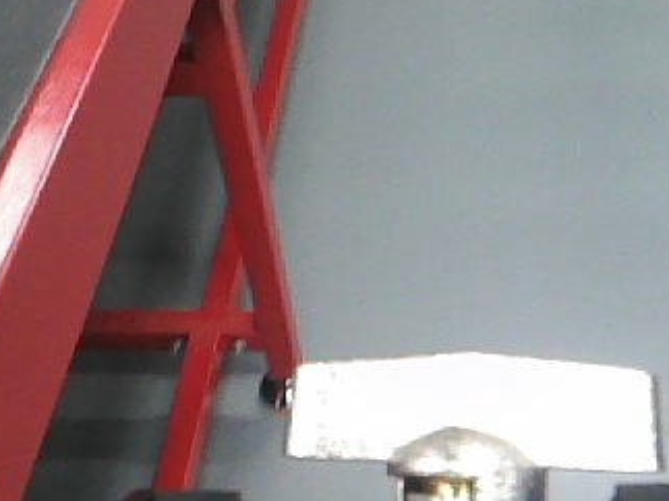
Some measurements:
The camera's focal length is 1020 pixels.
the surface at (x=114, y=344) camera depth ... 1.31 m
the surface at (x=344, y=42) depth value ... 1.94 m
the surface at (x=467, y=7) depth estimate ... 1.98 m
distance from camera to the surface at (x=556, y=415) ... 0.21 m
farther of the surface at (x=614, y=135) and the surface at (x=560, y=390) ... the surface at (x=614, y=135)
